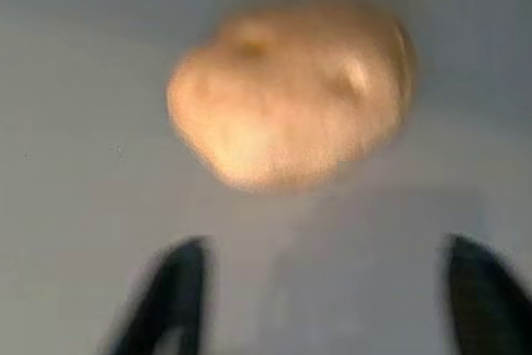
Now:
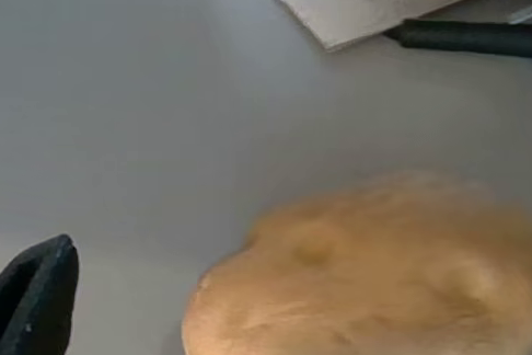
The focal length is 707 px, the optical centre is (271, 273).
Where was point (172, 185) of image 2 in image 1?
out of view
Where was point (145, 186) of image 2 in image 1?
out of view
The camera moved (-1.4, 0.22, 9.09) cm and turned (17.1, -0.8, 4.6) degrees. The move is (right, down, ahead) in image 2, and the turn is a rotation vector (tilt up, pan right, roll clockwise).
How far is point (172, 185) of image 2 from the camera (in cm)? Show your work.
Same point in image 1: out of view, so can't triangulate
Estimated depth ≈ 23.4 cm
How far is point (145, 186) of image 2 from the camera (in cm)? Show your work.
Same point in image 1: out of view, so can't triangulate
Estimated depth ≈ 23.4 cm
